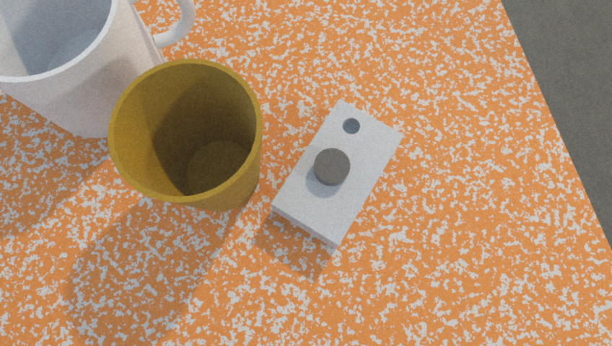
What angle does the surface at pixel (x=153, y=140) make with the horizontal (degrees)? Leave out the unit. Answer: 82
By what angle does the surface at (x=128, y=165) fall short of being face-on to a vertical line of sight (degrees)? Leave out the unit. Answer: 82
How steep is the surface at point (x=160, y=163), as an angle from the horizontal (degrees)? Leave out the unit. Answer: 82
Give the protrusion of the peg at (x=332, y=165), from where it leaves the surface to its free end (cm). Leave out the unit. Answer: 0.9
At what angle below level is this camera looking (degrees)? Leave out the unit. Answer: 75
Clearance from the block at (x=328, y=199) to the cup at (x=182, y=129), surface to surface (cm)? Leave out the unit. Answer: 1.6
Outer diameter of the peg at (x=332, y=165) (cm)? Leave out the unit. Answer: 2.3
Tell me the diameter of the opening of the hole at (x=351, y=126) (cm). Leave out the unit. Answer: 1.2
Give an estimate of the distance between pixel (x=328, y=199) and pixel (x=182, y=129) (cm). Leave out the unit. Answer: 10.6
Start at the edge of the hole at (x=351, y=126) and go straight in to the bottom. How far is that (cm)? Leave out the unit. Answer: 1.0
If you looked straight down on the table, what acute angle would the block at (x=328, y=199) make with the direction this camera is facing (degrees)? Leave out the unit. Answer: 32
